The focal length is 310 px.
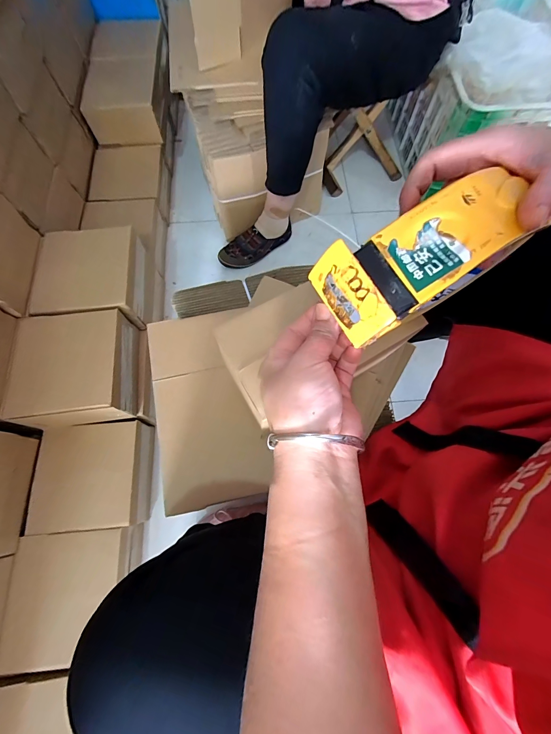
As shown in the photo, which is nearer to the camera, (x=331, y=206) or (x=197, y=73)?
(x=197, y=73)

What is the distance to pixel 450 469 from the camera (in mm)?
342

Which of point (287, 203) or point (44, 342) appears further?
point (287, 203)

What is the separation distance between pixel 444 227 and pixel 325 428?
15.3 centimetres

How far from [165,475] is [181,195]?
91.0cm

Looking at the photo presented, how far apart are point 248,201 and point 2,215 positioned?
0.515 m

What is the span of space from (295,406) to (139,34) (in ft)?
4.489

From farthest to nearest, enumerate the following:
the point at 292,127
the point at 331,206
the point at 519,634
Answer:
the point at 331,206 > the point at 292,127 > the point at 519,634

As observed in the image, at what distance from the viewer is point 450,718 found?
0.231m

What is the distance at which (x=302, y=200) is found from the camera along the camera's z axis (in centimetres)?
95.7

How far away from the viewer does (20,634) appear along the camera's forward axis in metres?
0.526

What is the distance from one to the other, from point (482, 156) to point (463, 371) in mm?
281

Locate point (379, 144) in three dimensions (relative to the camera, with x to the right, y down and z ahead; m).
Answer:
(0.314, -0.673, 0.946)

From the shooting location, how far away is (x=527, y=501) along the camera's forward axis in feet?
0.700

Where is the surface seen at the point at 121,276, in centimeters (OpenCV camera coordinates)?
(-30.3, -17.8, 61.5)

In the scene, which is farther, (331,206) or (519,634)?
(331,206)

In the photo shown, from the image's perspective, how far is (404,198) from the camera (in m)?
0.249

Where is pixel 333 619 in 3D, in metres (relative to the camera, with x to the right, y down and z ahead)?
(0.030, 0.130, 0.161)

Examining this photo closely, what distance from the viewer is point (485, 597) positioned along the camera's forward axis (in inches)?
7.54

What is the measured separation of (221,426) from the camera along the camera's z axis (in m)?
0.458

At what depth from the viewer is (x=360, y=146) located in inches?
41.08

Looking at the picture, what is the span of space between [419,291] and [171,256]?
849mm

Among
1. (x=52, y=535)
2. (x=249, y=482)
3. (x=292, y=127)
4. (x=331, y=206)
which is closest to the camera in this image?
(x=249, y=482)
